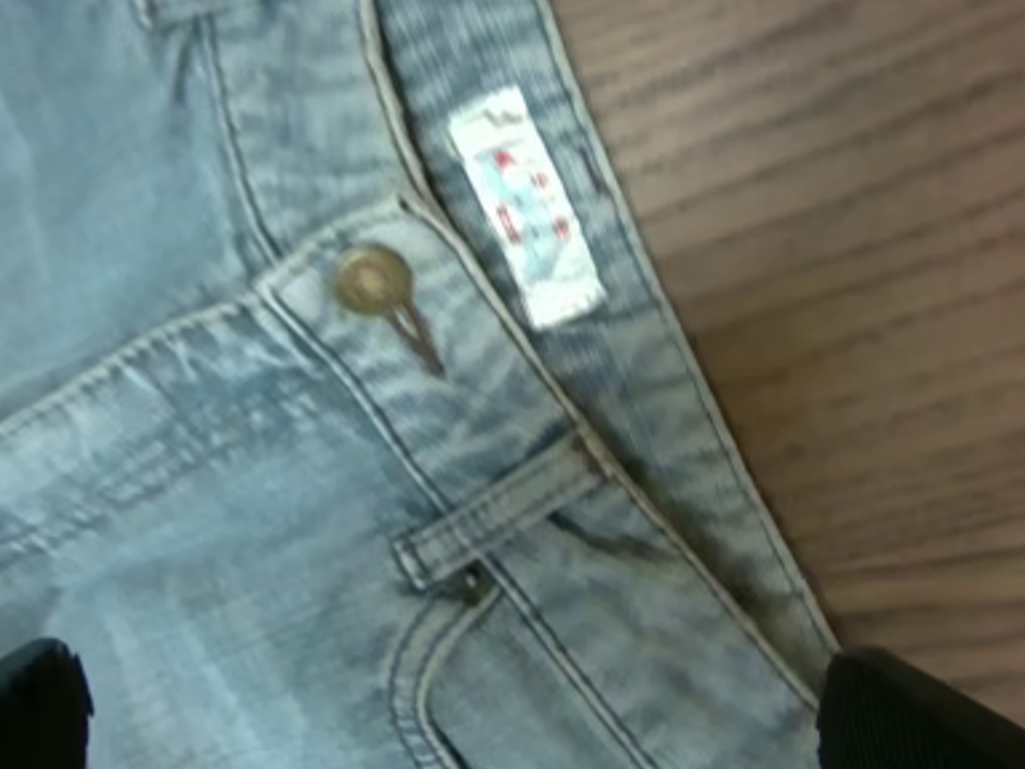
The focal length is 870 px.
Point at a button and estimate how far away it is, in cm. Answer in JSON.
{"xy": [372, 279], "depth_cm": 20.7}
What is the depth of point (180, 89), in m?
0.212
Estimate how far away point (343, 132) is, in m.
0.205
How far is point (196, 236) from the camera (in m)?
0.216
